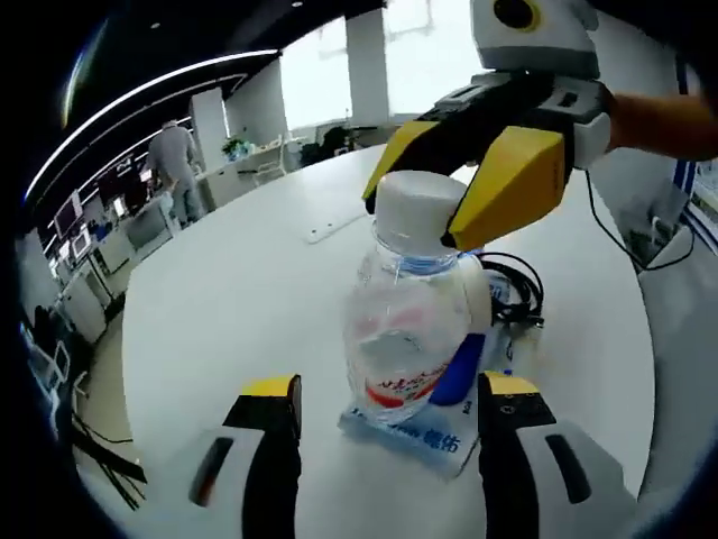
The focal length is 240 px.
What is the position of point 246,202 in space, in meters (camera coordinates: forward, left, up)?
(0.677, 0.458, 0.250)

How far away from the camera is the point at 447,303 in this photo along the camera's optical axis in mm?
85

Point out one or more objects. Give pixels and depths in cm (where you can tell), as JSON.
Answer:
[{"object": "white table", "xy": [224, 304], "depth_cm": 30.1}, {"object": "clear water bottle", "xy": [406, 326]}, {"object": "white power strip", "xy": [334, 230], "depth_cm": 43.2}, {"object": "coiled black cable", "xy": [517, 301]}, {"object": "blue-and-white packet", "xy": [410, 435], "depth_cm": 15.6}]

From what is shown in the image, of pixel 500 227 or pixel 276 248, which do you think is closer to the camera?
pixel 500 227

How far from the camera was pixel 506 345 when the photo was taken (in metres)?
0.207

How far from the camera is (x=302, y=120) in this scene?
324.8 centimetres

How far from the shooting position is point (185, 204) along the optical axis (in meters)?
1.678

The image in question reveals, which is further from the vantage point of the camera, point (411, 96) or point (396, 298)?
point (411, 96)

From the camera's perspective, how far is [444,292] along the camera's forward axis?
0.083m

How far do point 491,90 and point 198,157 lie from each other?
5792 millimetres

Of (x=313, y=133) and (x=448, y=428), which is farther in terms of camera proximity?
(x=313, y=133)

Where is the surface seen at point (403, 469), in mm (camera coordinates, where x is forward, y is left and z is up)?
(138, -16, -149)

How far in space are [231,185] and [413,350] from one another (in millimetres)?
3219

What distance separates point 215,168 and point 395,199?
10.737ft

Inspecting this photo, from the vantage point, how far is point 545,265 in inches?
11.89

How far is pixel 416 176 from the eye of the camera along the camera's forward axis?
0.241 ft

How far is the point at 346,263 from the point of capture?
349 millimetres

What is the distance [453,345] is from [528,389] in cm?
4.2
